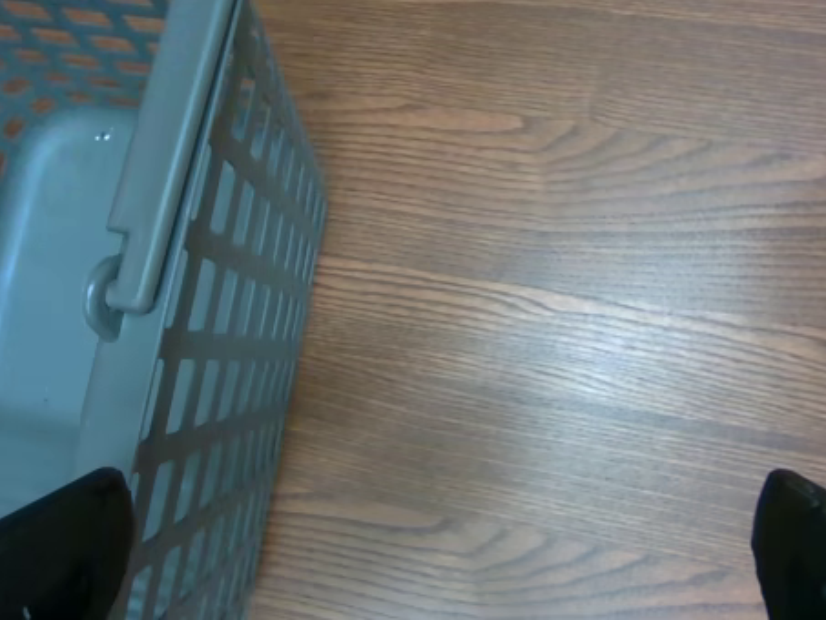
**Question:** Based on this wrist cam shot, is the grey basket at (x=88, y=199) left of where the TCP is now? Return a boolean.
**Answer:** true

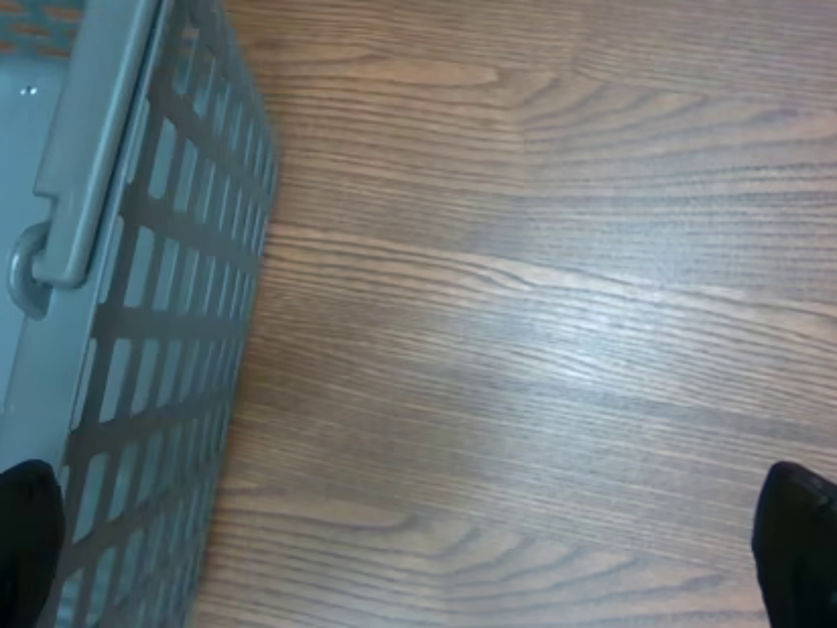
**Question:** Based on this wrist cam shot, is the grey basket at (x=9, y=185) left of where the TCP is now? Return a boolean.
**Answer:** true

